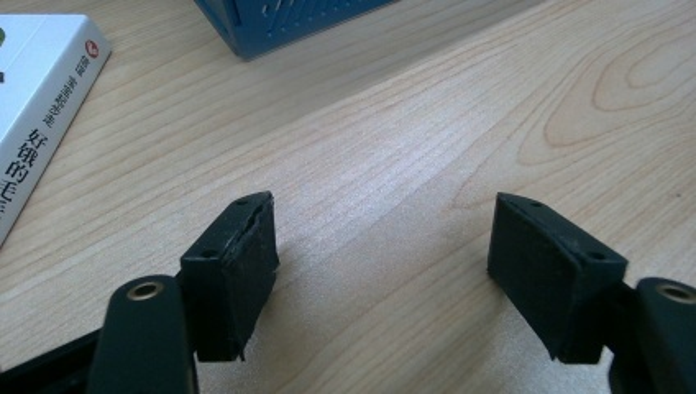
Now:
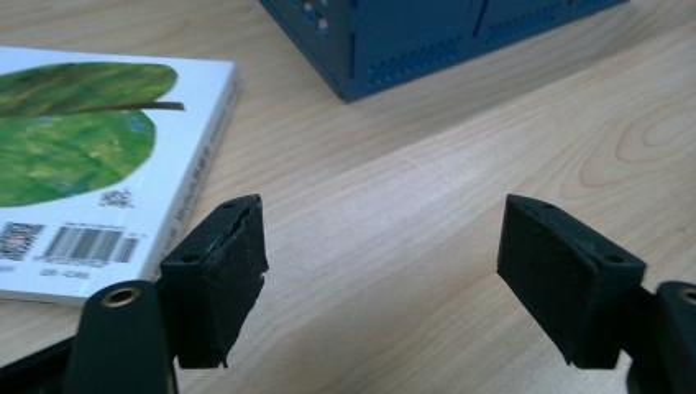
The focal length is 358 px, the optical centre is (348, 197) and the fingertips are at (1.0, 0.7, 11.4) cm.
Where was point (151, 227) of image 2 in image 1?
out of view
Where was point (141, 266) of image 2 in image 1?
out of view
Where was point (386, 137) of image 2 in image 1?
[292, 100]
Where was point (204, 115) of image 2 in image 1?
[33, 87]
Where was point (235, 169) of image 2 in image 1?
[87, 158]
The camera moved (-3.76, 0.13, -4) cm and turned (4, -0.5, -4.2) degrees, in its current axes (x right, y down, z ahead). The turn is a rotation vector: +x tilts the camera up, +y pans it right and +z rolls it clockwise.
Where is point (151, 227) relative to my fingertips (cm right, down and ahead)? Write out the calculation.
In image 1: out of view, so can't triangulate
Estimated depth ≈ 13.1 cm
Right of the camera = (x - centre x) × depth / focal length = (151 - 348) × 13.1 / 358 = -7.2 cm
Down from the camera = (y - centre y) × depth / focal length = (227 - 197) × 13.1 / 358 = 1.1 cm
From the fingertips = (right, down, depth) - fingertips = (-7.2, 1.1, 13.1) - (1.0, 0.7, 11.4) = (-8.2, 0.4, 1.7) cm
Between the fingers? no
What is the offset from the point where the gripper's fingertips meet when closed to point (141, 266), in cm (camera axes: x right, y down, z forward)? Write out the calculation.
In image 1: out of view, so can't triangulate
Estimated depth ≈ 12.3 cm
Right of the camera = (x - centre x) × depth / focal length = (141 - 348) × 12.3 / 358 = -7.1 cm
Down from the camera = (y - centre y) × depth / focal length = (266 - 197) × 12.3 / 358 = 2.4 cm
From the fingertips = (right, down, depth) - fingertips = (-7.1, 2.4, 12.3) - (1.0, 0.7, 11.4) = (-8.1, 1.7, 0.9) cm
Between the fingers? no
